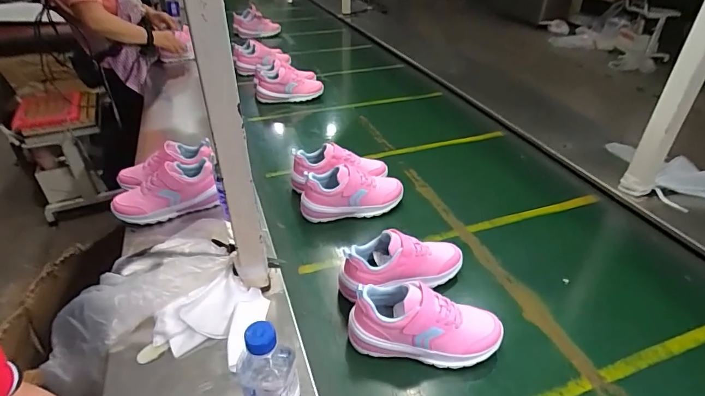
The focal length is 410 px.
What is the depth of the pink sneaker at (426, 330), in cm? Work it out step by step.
Edges: (350, 311), (503, 336)
Real span parallel to the image plane ≈ 22.9 cm
Span in pixels = √((503 - 350)² + (336 - 311)²) = 155 px
Depth = focal length · real span / span in pixels = 410 · 22.9 / 155 = 60.6 cm
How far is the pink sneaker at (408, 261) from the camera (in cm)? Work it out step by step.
Edges: (338, 274), (461, 251)
Real span parallel to the image plane ≈ 21.5 cm
Span in pixels = √((461 - 338)² + (274 - 251)²) = 125 px
Depth = focal length · real span / span in pixels = 410 · 21.5 / 125 = 70.5 cm
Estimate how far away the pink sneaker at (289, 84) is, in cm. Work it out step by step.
Edges: (255, 87), (324, 86)
Real span parallel to the image plane ≈ 23.2 cm
Span in pixels = √((324 - 255)² + (87 - 86)²) = 69 px
Depth = focal length · real span / span in pixels = 410 · 23.2 / 69 = 137.9 cm
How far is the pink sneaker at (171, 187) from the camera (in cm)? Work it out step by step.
Edges: (110, 208), (214, 176)
Real span parallel to the image plane ≈ 22.3 cm
Span in pixels = √((214 - 110)² + (208 - 176)²) = 109 px
Depth = focal length · real span / span in pixels = 410 · 22.3 / 109 = 83.9 cm
